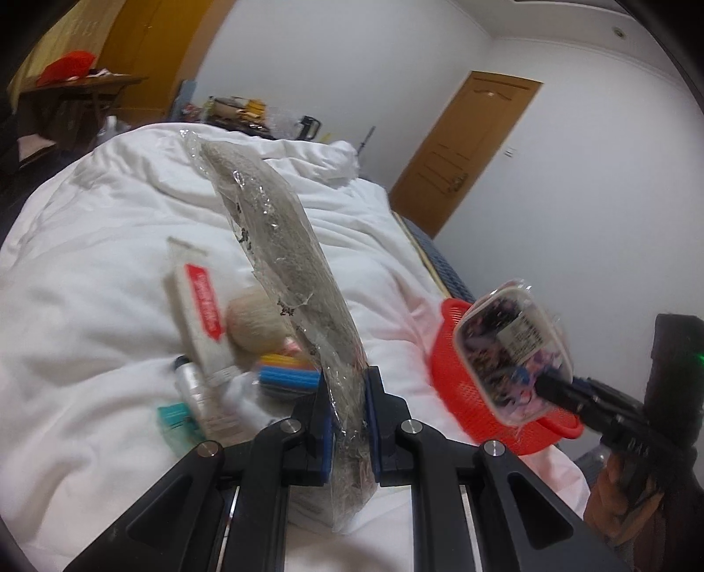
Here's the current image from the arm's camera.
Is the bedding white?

Yes, the bedding is white.

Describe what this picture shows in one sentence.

A black gripper holds a long piece of clear, crinkled plastic over a bed with white bedding and assorted small items, while another gripper on the right holds a clear-topped container near a red basket.

Who's farther from the camera here, point [219, 420] or the beige fluffy ball at [254, 326]? Reply in plain English.

The beige fluffy ball at [254, 326] is further.

checking depth order, the spot at [175, 423] or the spot at [204, 302] nearer the camera? Reply in plain English.

The spot at [175, 423] is in front.

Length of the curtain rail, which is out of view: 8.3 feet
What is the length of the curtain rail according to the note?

8.3 feet

Would point [404, 89] be more than 3 m from the camera in this shot? Reply YES or NO.

NO

Compute the depth of the small bottle at [193, 387] in camera coordinates. Reply in plain English.

I'd estimate 0.177 m.

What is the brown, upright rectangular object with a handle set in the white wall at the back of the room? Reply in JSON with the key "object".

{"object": "door"}

